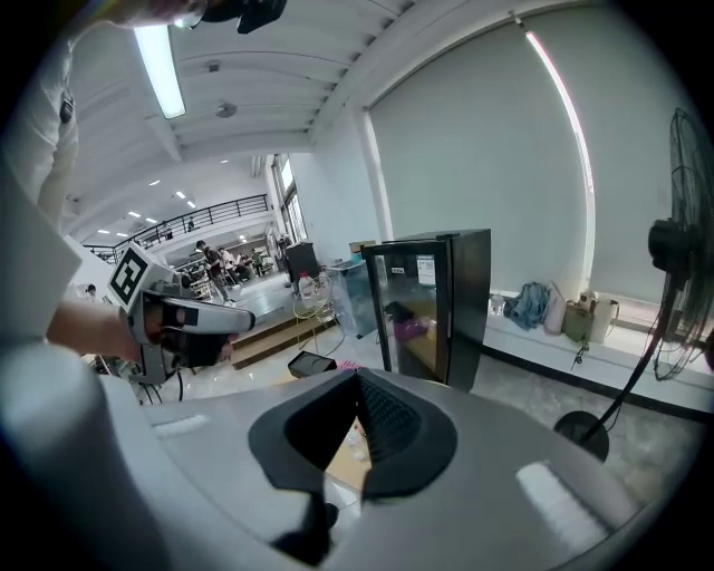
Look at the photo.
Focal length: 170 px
The camera sees the surface at [397, 181] at a depth of 5.0 feet.
From where the picture was taken, the surface at [424, 196] is about 4.5 feet away.
Between the surface at [416, 214] and the surface at [305, 164], the greater distance from the camera belongs to the surface at [305, 164].
The straight-line distance between the surface at [391, 350] and the surface at [305, 164] is 10.6 feet.
Weighing the surface at [310, 162] against the surface at [391, 350] for camera distance, the nearer is the surface at [391, 350].
Along the camera's viewing axis, the surface at [305, 366] is 2.7 feet out.
Measured point to point, the surface at [424, 196] and the surface at [310, 162] are 7.0 feet apart.
As the crow flies, the surface at [397, 181] to the surface at [305, 366] is 5.9 feet.
